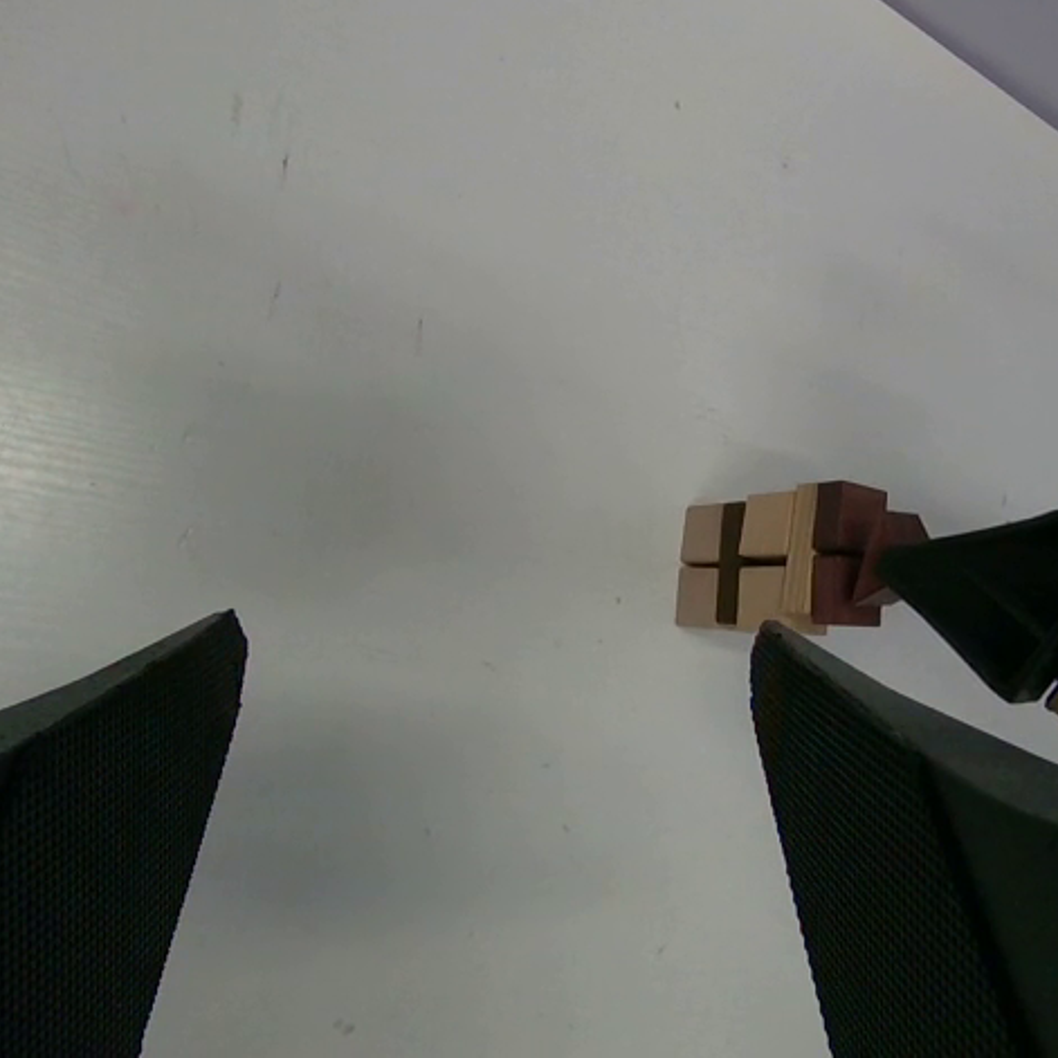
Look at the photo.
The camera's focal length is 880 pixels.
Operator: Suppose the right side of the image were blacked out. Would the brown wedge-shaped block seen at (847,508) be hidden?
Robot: Yes
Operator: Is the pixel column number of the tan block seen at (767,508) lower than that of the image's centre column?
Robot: No
